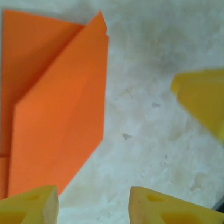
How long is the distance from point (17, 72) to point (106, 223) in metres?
0.174

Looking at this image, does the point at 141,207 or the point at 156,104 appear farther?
the point at 156,104

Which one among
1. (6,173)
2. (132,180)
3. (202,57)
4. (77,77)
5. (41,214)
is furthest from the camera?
(202,57)

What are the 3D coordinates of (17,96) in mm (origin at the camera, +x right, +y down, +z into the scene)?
(-67, -11, 158)

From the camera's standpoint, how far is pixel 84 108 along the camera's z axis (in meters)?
0.198

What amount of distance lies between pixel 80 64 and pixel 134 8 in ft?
0.274

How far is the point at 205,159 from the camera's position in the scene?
0.360 m

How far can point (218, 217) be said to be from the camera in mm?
68

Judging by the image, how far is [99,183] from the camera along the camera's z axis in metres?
0.223

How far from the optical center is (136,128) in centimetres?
24.7

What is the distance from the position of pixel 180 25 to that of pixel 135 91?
0.339 feet

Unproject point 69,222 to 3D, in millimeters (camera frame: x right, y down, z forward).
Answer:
(-38, 100, 204)

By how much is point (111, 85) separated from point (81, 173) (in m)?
0.085

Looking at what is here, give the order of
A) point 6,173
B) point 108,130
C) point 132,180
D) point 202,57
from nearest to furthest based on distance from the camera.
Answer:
point 6,173, point 108,130, point 132,180, point 202,57

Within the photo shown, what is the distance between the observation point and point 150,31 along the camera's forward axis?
0.793ft

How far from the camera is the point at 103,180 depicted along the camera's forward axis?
22.6 centimetres

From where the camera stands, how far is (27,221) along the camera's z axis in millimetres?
61

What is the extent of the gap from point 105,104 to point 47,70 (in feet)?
0.212

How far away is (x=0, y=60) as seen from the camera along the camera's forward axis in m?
0.148

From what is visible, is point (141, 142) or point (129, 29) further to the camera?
point (141, 142)

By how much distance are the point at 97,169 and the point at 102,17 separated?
137 millimetres

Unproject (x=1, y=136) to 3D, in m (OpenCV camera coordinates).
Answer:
(-0.077, 0.017, 0.154)
